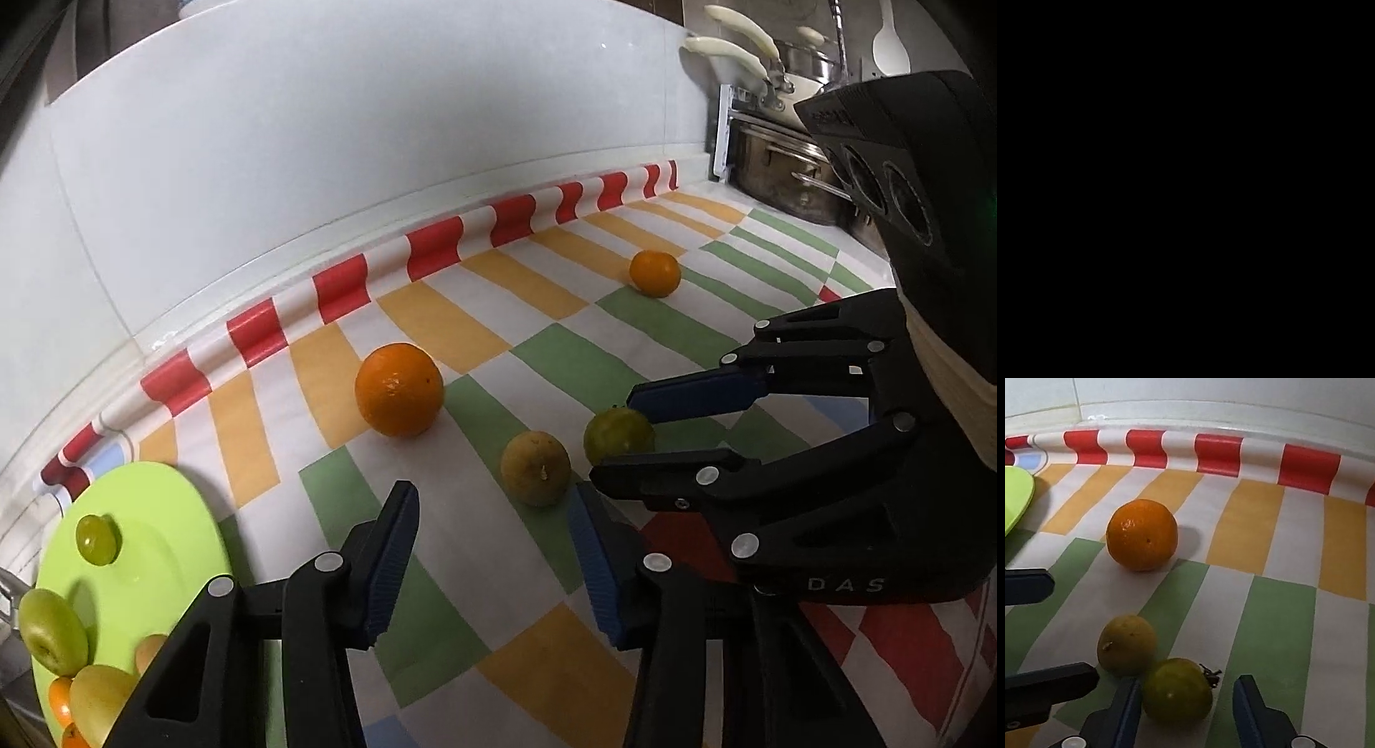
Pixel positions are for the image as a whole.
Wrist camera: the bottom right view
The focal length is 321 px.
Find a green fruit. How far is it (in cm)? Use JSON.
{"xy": [1178, 691], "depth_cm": 11.5}
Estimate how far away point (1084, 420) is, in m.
0.285
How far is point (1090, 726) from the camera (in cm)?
9.1
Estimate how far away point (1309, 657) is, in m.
0.144
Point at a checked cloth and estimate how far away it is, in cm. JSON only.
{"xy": [1285, 614], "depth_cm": 16.2}
